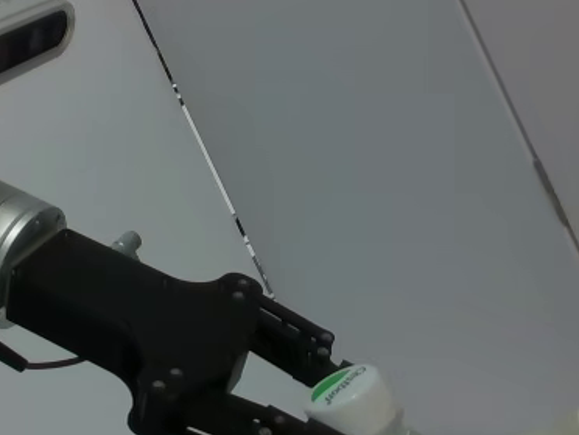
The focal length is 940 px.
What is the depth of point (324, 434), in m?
0.367
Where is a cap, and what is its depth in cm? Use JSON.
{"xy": [354, 401], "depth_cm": 36.8}
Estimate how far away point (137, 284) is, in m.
0.382
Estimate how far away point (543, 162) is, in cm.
61.3
